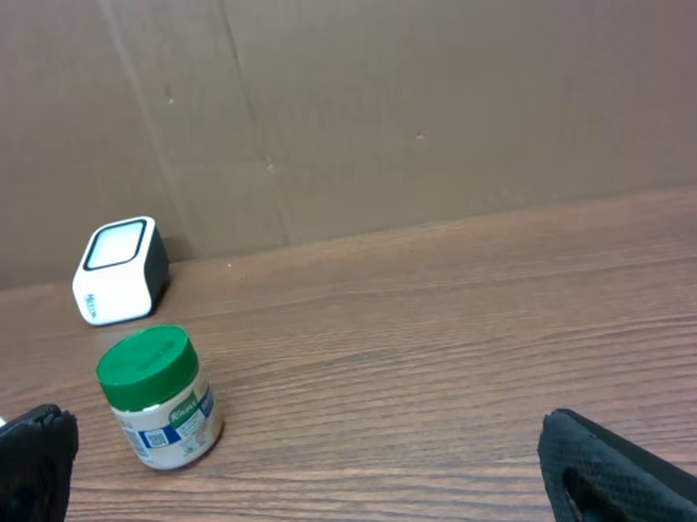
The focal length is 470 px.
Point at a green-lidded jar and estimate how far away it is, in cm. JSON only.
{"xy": [148, 371], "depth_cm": 30.5}
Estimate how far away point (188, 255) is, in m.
0.70
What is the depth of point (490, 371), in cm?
35.2
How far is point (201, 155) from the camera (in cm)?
61.9
